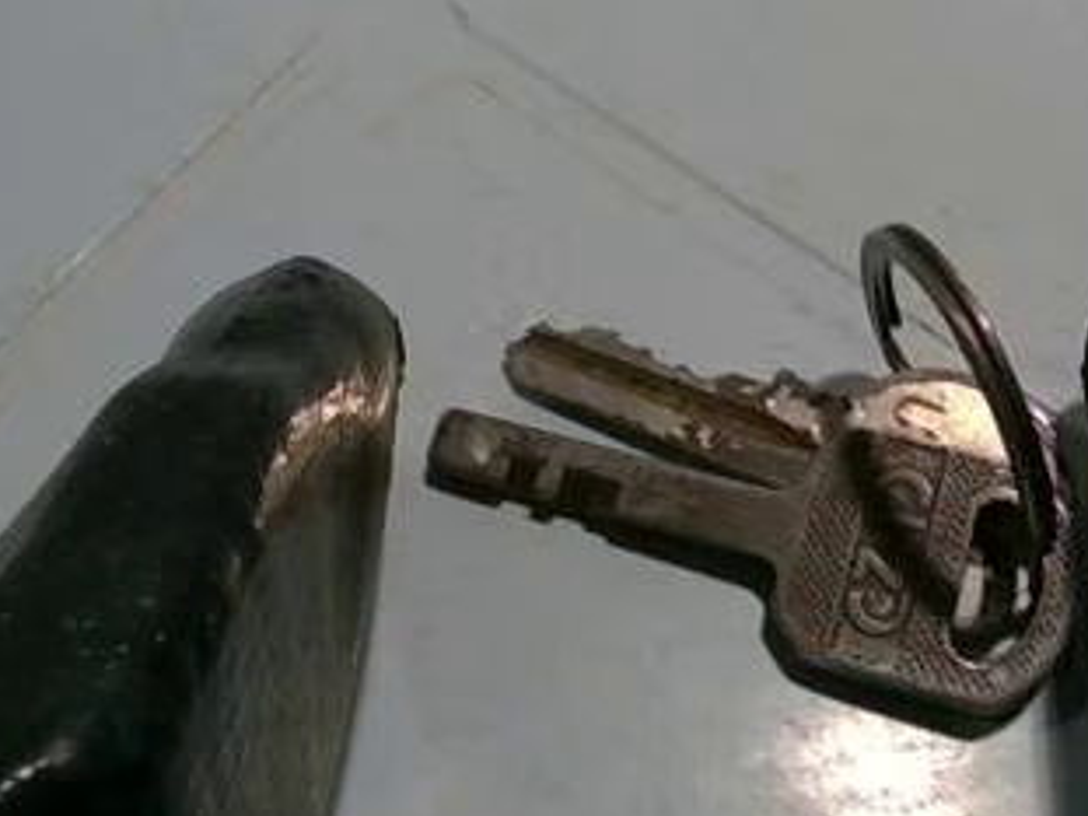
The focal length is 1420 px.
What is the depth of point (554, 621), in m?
0.106
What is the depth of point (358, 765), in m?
0.099
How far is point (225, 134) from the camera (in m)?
0.131
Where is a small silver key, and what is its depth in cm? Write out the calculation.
Pixel: (858, 495)
Opposite edges: (521, 338), (1066, 625)
Apparent span = sqrt((1066 - 521)^2 + (625 - 338)^2) = 616 px
Actual span: about 4.8 cm
Distance from the camera = focal length * actual span / apparent span = 1420 * 4.8 / 616 = 11.1 cm
